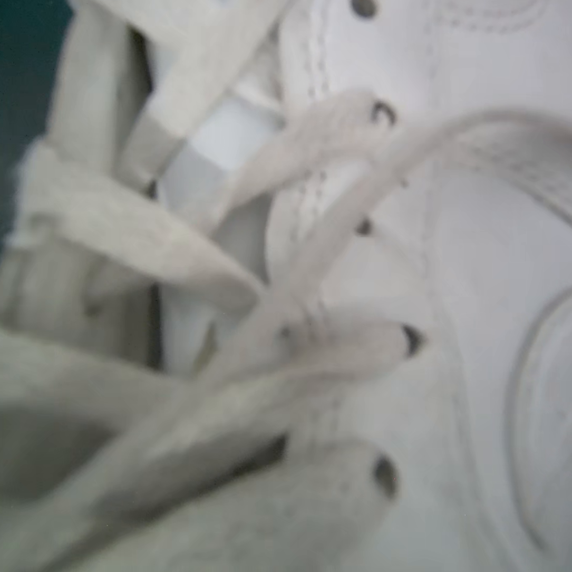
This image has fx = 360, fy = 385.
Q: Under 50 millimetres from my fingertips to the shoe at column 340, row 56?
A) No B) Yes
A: A) No
